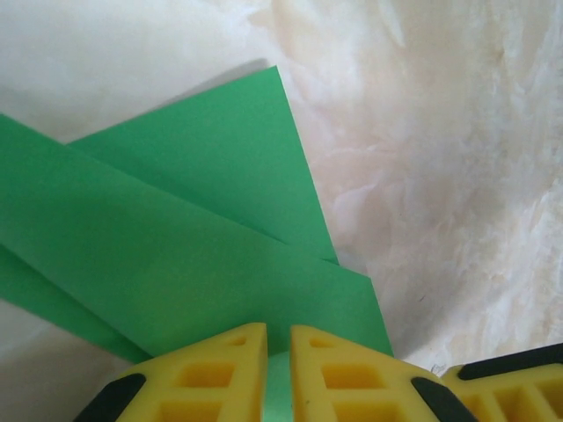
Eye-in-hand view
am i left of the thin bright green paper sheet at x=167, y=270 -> no
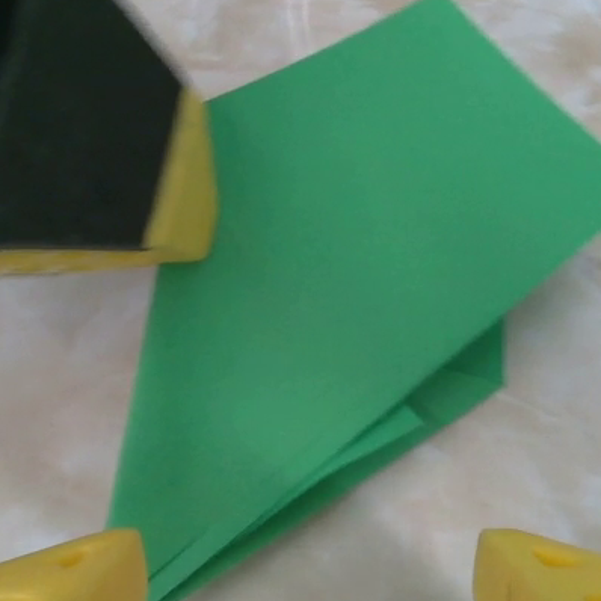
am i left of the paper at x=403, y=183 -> yes
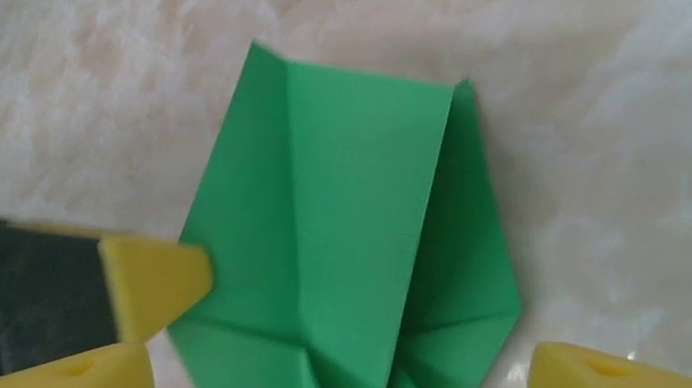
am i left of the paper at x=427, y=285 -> yes
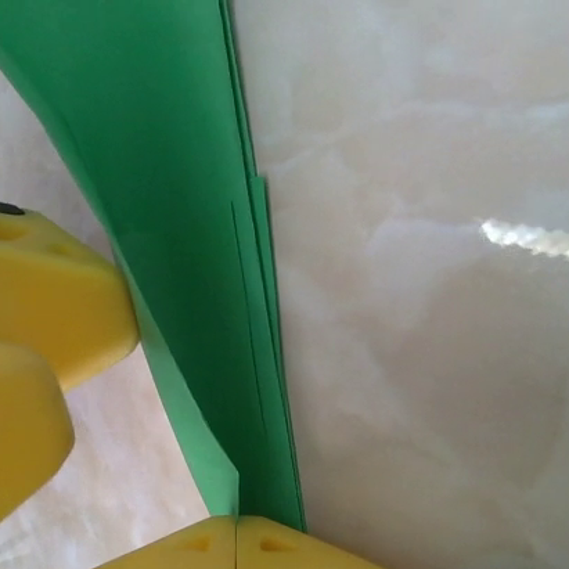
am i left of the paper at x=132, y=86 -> no
